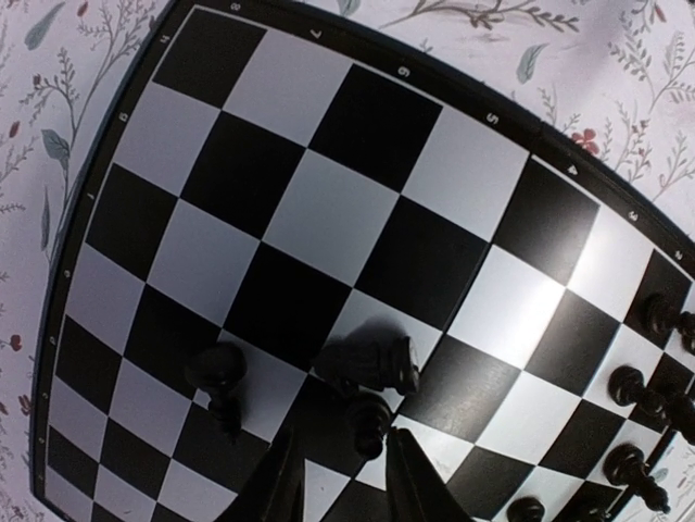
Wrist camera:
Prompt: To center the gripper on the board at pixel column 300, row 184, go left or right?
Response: Left

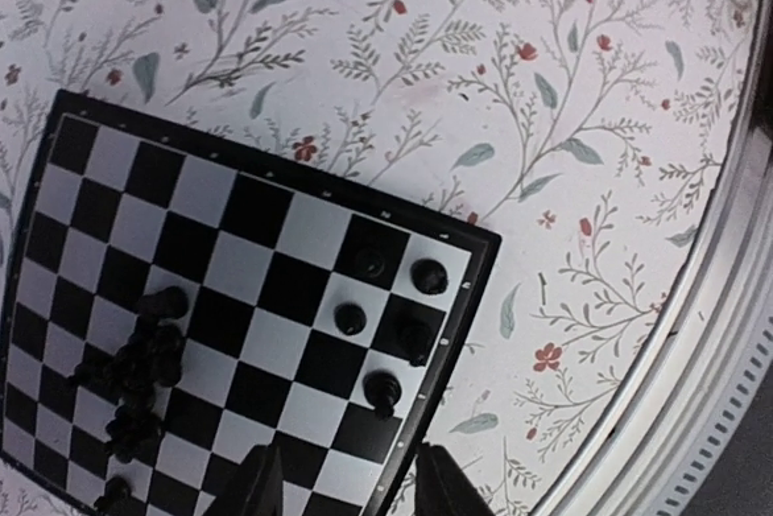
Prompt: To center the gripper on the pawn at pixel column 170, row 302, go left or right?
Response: Left

